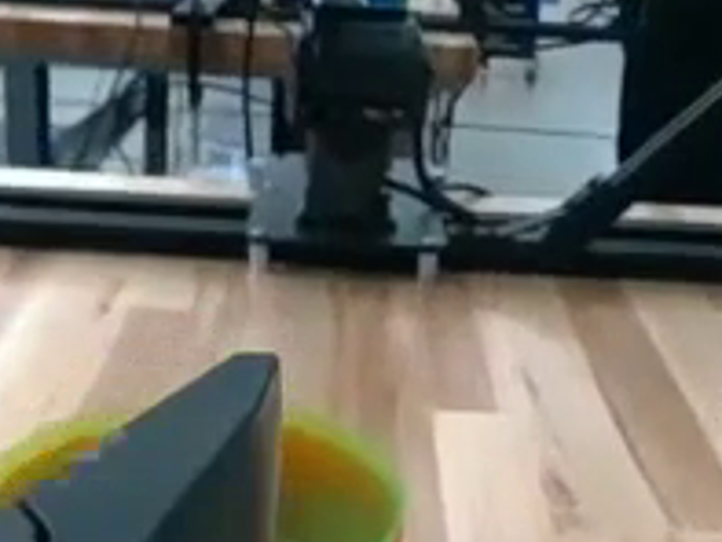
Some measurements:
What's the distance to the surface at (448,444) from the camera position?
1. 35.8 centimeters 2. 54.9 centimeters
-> 2.
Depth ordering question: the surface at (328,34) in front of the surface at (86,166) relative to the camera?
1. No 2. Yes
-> 2.
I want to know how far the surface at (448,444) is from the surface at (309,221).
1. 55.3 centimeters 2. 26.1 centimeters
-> 2.
